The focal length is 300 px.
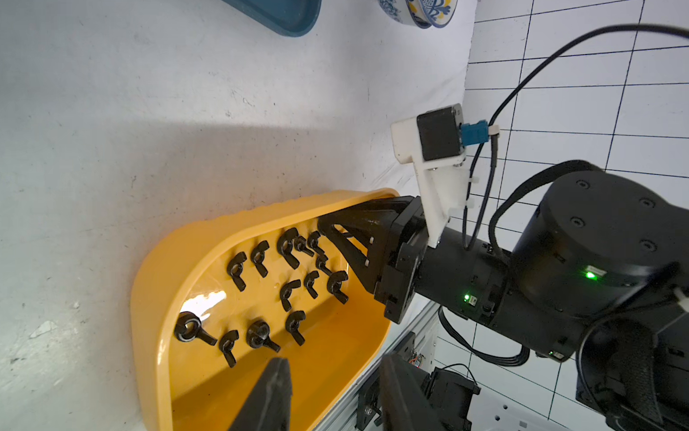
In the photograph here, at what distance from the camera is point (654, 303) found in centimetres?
16.0

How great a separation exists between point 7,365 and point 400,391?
17.9 centimetres

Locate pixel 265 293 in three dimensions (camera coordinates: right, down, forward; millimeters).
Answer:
(-68, 61, 253)

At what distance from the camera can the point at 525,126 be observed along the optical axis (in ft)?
2.073

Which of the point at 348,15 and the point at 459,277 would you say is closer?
the point at 459,277

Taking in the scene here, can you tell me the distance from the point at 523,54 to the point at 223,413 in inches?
28.95

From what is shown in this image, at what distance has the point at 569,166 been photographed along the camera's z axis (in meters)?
0.193

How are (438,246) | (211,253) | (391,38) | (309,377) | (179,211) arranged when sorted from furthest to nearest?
(391,38) > (309,377) > (438,246) > (179,211) > (211,253)

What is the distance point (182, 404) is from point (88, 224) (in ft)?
0.456

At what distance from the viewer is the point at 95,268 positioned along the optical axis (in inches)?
5.88

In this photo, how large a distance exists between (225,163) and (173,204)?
0.144 feet

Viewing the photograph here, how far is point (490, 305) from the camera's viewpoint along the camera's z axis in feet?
0.711

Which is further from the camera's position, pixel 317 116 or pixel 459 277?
pixel 317 116

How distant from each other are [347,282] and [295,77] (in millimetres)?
211

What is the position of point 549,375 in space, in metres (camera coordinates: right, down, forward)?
(0.452, 0.330, 0.723)

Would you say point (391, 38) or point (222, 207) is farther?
point (391, 38)

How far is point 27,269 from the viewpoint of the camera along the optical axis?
127mm

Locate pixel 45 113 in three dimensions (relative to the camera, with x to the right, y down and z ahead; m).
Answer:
(-0.132, -0.042, 0.119)

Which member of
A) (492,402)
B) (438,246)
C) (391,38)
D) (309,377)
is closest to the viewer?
(438,246)

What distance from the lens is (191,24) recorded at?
0.529 ft

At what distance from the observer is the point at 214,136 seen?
0.190 meters

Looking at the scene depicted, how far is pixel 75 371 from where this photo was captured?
0.153 meters

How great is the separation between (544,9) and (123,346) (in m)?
0.787
